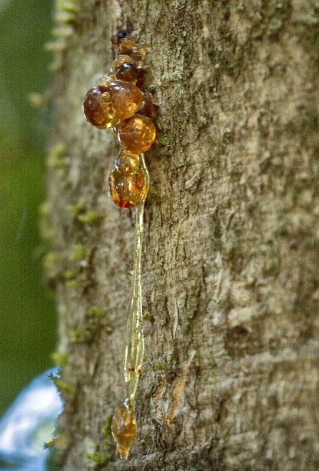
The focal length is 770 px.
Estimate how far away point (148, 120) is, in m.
0.21
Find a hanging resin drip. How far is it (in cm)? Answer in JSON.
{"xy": [132, 342], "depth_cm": 21.8}
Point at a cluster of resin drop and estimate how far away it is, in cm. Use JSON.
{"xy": [127, 193], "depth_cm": 21.1}
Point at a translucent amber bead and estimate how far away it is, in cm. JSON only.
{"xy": [124, 428], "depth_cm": 20.7}
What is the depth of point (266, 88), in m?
0.20
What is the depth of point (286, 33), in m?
0.20
